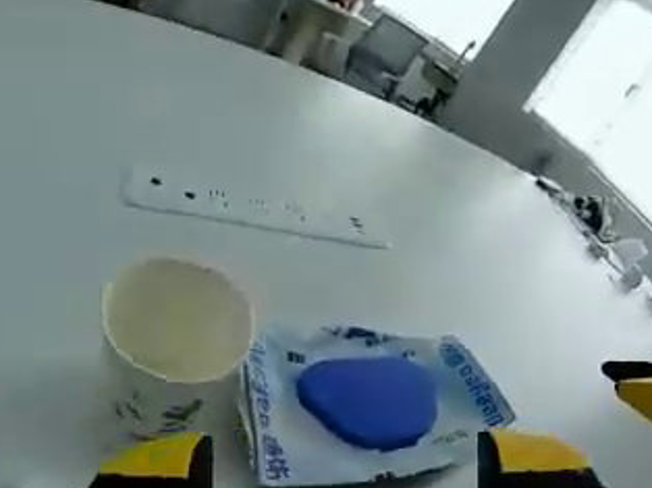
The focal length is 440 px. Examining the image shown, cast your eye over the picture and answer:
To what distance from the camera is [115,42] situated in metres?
0.563

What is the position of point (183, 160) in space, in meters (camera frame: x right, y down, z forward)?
(-0.144, -0.083, 0.420)

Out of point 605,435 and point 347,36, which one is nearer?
point 605,435

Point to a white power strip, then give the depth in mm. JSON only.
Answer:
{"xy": [254, 210], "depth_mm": 418}

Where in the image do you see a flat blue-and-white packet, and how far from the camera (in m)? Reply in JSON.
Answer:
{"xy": [291, 445], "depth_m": 0.237}

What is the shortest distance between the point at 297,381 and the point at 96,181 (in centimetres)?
23.2

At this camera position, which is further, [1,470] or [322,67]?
[322,67]

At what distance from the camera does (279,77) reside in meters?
0.793

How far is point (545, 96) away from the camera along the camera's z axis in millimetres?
2480

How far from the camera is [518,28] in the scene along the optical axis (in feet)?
8.674

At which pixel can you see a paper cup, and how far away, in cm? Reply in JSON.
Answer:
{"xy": [175, 343], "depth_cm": 20.8}

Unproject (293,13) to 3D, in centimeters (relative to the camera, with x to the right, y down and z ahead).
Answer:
(-28.3, -190.8, 327.4)

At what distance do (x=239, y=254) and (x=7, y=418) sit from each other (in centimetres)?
22.8

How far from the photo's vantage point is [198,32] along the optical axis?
788 millimetres

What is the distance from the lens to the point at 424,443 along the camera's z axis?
0.274m

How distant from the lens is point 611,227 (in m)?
1.483

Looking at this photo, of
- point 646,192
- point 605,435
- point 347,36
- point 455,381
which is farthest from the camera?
point 347,36

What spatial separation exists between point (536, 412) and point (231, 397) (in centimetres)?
32.0

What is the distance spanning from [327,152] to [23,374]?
0.499m

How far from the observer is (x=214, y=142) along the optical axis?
481mm
